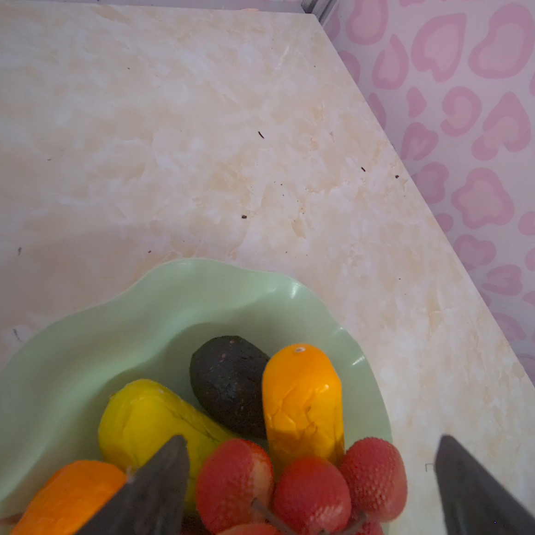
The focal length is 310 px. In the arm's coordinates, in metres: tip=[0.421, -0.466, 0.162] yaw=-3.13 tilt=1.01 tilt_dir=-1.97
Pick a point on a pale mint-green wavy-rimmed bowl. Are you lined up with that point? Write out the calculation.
Pale mint-green wavy-rimmed bowl: pixel (132, 339)
Going straight down, the gripper lands at: (227, 444)
Gap right in the picture ≈ -0.047 m
Gap up in the picture ≈ 0.049 m
Picture right, in the arm's axes = (cos(yaw), sin(yaw)) = (cos(-3.13), sin(-3.13)) = (-1.000, -0.012)
Picture up, in the arm's axes = (-sin(yaw), cos(yaw)) = (0.012, -1.000)
Move = gap right · picture right + gap up · picture up = -0.047 · (-1.000, -0.012) + 0.049 · (0.012, -1.000) = (0.048, -0.048) m
New position = tip + move = (0.421, -0.466) + (0.048, -0.048) = (0.469, -0.514) m
Length of the move = √(0.048² + (-0.048)²) = 0.068 m
Lined up (within 0.02 m)? 0.068 ≥ 0.02, so no
